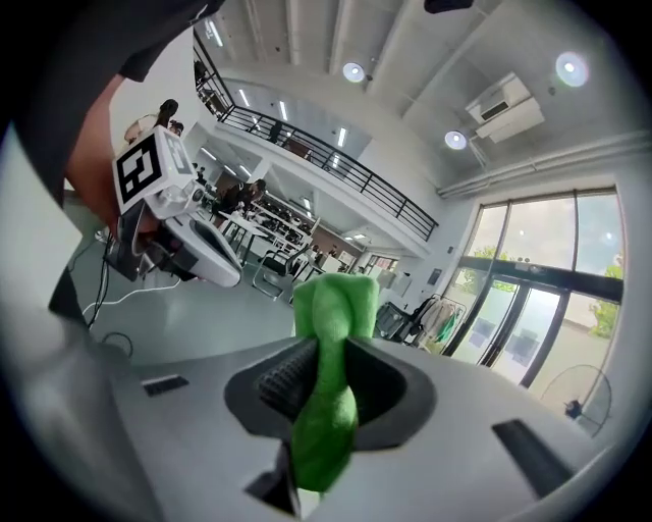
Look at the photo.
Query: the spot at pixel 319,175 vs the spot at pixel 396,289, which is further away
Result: the spot at pixel 396,289
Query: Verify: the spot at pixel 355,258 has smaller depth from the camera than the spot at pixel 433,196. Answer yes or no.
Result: no
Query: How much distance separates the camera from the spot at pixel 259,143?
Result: 3.43 meters
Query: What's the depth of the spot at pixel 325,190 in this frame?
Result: 3.84 meters
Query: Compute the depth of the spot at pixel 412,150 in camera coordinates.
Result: 4.18 meters
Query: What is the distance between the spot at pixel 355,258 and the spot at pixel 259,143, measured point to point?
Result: 6.22 meters
